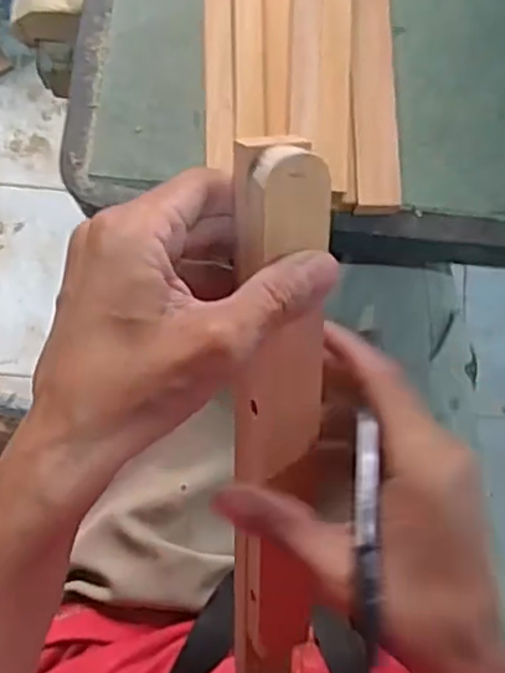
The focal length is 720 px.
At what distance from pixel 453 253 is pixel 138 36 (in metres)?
0.26

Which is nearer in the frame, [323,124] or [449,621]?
[449,621]

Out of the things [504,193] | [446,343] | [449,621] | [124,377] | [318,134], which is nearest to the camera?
[124,377]

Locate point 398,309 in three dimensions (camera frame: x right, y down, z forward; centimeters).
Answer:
(10.3, -2.0, 51.5)

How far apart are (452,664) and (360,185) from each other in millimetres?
252

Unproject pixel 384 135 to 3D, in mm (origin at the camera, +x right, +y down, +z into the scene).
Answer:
(76, -118, 419)

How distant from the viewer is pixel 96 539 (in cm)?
44.9

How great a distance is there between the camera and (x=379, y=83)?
428mm

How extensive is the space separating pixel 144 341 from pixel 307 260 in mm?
68

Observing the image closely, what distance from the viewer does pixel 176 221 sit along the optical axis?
0.25m

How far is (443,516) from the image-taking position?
0.916ft

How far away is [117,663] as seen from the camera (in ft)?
1.36

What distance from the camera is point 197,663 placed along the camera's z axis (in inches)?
15.83

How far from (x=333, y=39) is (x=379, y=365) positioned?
20.8 cm

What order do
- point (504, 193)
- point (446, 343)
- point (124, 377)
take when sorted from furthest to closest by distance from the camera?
point (446, 343) → point (504, 193) → point (124, 377)

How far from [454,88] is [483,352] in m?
0.76

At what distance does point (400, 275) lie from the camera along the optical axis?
0.52 meters

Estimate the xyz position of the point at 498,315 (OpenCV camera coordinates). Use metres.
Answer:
(0.380, -0.034, 1.139)

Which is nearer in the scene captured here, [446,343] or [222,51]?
[222,51]

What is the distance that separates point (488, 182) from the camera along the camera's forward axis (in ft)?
1.43

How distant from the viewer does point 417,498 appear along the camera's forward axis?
0.28 meters

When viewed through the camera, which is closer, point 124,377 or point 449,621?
point 124,377

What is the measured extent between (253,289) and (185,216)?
36mm
